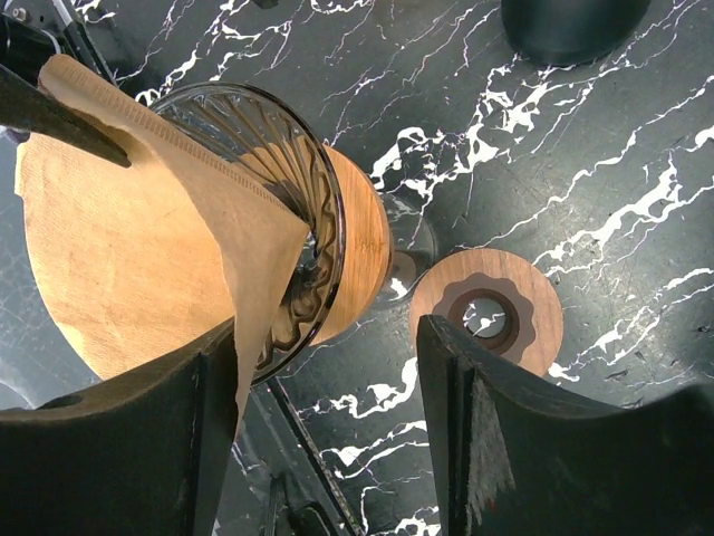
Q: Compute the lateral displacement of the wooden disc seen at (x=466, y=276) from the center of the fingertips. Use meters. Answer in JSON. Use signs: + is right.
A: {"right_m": 0.083}
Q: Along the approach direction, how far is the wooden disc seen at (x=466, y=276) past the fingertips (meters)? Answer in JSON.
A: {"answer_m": 0.102}
